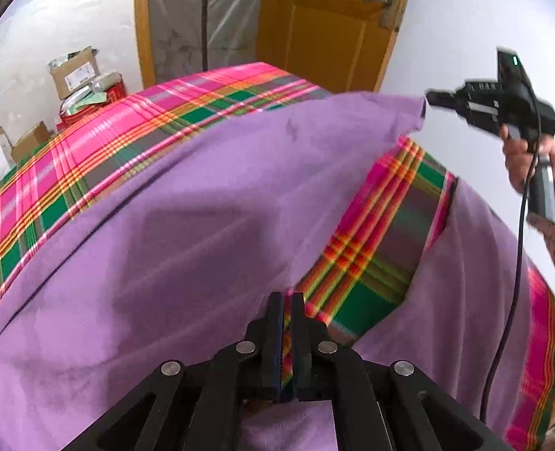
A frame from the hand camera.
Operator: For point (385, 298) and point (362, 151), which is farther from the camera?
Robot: point (362, 151)
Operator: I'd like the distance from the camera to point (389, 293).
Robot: 15.1 centimetres
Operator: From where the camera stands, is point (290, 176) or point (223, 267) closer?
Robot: point (223, 267)
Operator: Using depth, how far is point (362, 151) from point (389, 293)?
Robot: 15.5 centimetres
